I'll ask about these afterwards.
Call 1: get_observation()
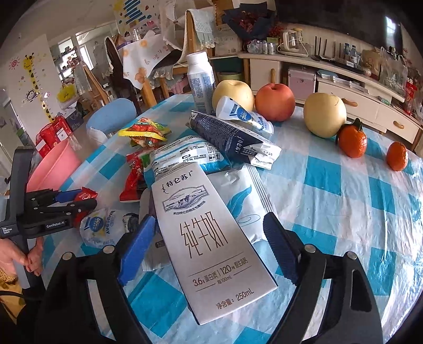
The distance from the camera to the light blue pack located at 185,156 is 18 centimetres.
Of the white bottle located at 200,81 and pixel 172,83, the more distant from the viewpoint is pixel 172,83.
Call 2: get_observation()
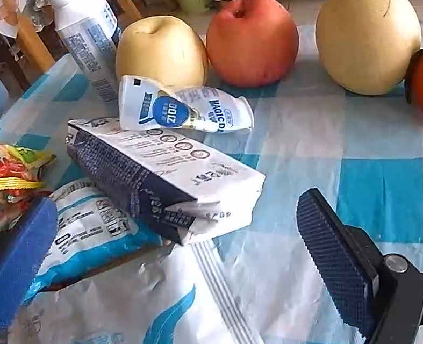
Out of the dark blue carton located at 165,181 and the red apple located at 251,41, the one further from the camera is the red apple.
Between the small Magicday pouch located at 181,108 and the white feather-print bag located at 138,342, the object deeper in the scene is the small Magicday pouch.
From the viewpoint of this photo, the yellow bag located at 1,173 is 22 centimetres away.
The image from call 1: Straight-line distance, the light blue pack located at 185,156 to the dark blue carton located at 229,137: 5 centimetres.
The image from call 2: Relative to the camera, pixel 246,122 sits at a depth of 22 centimetres.
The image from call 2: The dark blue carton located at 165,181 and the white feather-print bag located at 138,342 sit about 8 centimetres from each other.
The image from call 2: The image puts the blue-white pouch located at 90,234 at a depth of 17 centimetres.
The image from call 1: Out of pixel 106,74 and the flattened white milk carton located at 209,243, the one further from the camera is pixel 106,74.
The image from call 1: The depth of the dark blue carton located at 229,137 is 17 centimetres.
